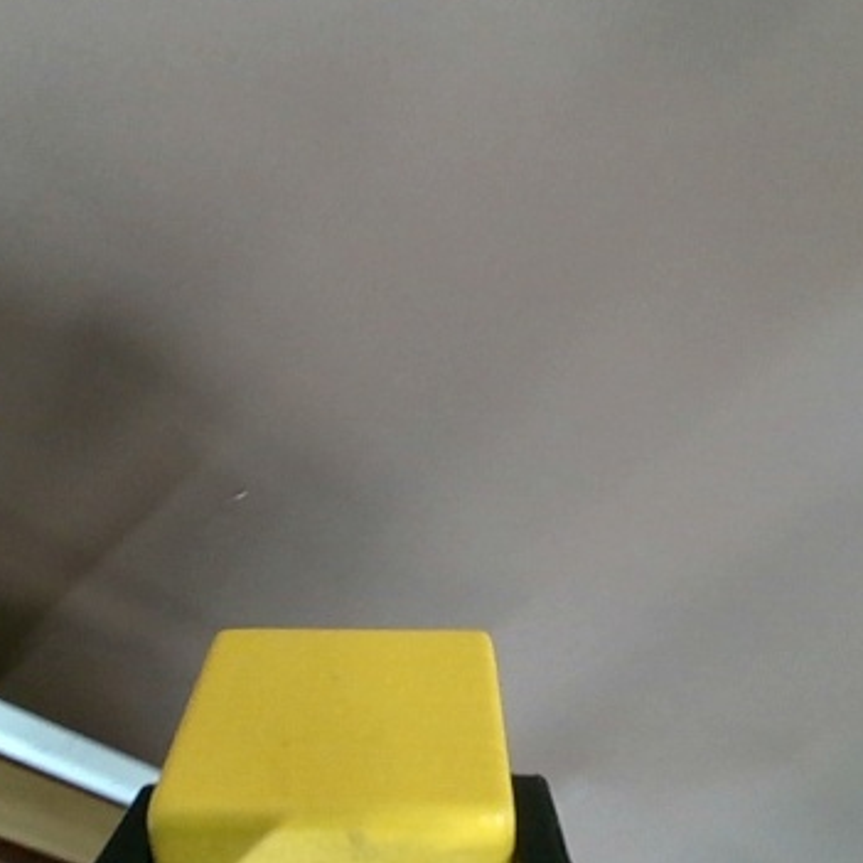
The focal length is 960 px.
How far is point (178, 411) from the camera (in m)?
0.409
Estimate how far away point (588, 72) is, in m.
0.351
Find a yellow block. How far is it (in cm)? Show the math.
Pixel: (330, 824)
Endpoints: (153, 845), (512, 845)
Span in the image = 512 - 153 = 359 px
True span ~ 5.0 cm
Distance from the camera = focal length * true span / span in the image = 960 * 5.0 / 359 = 13.4 cm
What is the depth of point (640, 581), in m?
0.505
